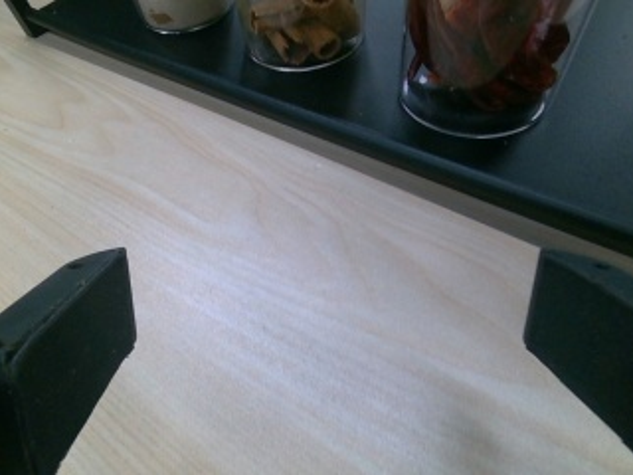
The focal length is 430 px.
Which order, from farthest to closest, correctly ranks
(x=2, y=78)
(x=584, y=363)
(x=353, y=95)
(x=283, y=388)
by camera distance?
(x=2, y=78)
(x=353, y=95)
(x=283, y=388)
(x=584, y=363)

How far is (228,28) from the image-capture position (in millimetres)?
244

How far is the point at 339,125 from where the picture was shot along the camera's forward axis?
0.595 feet

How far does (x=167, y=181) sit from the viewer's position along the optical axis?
0.619 ft

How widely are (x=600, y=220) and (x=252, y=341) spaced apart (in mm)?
121

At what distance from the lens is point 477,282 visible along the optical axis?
0.494 feet

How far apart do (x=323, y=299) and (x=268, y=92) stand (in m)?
0.112

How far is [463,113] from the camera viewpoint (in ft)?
0.575

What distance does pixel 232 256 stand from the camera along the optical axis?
0.163 m

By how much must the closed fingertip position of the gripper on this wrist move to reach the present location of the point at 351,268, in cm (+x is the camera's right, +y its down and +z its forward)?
(1.0, 0.5, 4.4)

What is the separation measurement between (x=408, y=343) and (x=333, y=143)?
95mm

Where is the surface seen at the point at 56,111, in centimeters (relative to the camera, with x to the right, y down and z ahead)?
(-14.2, -6.9, 22.6)

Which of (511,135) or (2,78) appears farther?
(2,78)

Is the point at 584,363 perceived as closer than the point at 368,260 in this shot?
Yes

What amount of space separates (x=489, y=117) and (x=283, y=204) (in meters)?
0.089

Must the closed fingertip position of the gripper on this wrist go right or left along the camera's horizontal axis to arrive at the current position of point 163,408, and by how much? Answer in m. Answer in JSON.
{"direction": "left", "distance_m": 0.049}

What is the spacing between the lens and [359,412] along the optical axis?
0.127 meters

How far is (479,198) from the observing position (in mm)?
170

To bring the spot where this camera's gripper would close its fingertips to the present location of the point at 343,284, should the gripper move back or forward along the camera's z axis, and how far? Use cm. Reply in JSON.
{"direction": "forward", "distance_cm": 4.0}

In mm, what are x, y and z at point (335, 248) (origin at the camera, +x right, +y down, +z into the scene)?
(7, 4, 162)

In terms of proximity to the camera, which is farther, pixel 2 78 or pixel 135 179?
pixel 2 78

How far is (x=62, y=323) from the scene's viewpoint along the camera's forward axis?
0.065 m

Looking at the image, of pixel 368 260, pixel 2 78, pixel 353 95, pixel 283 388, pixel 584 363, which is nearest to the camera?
pixel 584 363

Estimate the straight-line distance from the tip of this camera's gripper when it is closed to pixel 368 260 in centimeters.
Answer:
4.9

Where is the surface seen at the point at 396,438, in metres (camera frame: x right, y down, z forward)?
(0.022, 0.057, 0.123)

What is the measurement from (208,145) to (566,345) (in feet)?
0.541

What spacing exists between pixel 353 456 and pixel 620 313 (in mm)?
78
